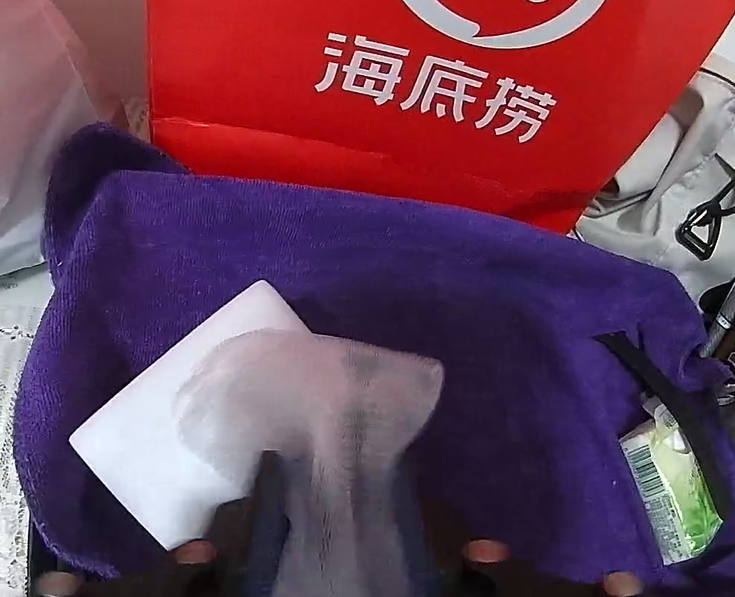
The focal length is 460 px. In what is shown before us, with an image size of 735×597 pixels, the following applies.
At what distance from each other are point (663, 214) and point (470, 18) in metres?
0.19

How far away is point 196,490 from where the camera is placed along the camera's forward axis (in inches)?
4.22

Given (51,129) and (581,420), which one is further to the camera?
(581,420)

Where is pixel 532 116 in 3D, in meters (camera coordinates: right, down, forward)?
(0.070, -0.078, 0.175)

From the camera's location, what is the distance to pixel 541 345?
224 millimetres

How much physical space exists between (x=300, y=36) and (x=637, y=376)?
24.2 cm

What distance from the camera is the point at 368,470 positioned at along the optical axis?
0.358 feet

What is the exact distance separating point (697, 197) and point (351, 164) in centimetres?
21.9

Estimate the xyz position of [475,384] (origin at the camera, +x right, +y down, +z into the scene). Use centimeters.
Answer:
(4.8, 3.8, 19.8)

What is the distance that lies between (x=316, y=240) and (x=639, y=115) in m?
0.16

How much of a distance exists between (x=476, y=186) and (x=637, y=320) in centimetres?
13.8

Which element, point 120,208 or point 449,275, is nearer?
point 120,208

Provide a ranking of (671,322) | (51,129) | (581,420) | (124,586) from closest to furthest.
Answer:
(124,586), (51,129), (581,420), (671,322)

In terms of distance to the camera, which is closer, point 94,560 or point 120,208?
point 94,560

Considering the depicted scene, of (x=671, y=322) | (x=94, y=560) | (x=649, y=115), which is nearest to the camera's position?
(x=94, y=560)

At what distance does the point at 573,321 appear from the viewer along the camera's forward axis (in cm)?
24.0

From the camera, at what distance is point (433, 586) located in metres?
0.07

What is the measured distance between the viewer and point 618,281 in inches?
9.66

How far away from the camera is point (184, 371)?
119mm

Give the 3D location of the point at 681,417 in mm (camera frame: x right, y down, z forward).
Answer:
(172, 59, 200)

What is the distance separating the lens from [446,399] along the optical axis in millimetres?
189

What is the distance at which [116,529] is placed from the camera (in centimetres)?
10.8

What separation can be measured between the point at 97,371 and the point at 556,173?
0.695ft
